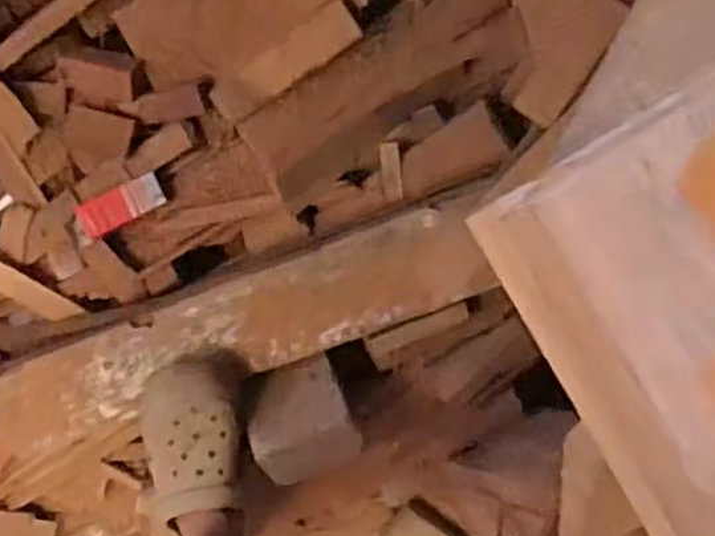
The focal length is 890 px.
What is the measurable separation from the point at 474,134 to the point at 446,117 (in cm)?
3.8

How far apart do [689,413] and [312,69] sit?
0.738 meters

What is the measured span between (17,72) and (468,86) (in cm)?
51.9

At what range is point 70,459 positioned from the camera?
3.584 feet

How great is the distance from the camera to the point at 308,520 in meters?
1.183

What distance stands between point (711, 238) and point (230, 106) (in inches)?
29.24

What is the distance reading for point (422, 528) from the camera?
1199 millimetres

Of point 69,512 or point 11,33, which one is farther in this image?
point 69,512

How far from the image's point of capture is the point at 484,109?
3.529ft

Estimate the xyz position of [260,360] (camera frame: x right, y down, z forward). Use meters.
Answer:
(-0.111, 0.105, 1.007)

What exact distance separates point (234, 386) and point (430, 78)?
41.3cm

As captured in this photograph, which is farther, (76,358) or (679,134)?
(76,358)

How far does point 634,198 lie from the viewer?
34.5cm

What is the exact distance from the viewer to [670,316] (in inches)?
13.60

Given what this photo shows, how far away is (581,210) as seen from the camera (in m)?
0.340

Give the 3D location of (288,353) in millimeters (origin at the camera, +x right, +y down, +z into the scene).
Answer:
(-80, 97, 1010)

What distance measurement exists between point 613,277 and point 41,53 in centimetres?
83.4

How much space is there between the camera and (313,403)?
99.8 cm

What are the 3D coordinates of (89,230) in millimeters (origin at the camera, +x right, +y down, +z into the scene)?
(-316, -45, 1022)

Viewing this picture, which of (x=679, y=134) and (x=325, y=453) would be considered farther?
(x=325, y=453)

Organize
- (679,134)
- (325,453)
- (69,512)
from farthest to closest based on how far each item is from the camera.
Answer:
1. (69,512)
2. (325,453)
3. (679,134)

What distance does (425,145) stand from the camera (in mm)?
1063

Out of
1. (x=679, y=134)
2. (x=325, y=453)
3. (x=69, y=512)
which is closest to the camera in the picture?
(x=679, y=134)
